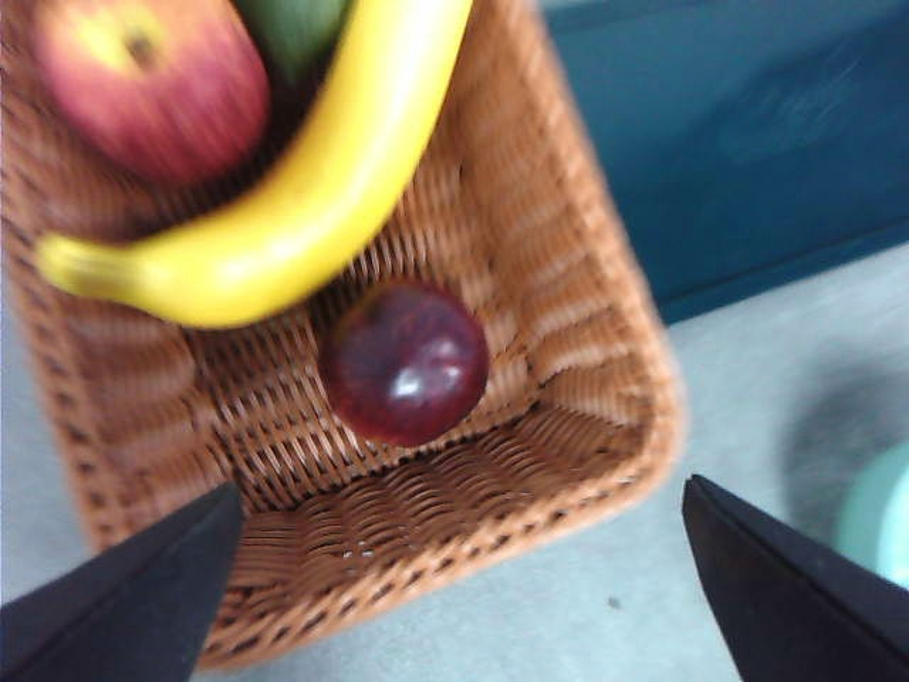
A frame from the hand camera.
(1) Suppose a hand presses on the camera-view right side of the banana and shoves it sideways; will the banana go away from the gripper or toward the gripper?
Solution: Away from the gripper
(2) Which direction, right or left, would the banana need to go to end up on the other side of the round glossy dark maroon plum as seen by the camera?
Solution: Right
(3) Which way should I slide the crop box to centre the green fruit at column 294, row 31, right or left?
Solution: Left
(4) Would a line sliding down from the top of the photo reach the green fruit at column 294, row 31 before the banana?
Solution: Yes
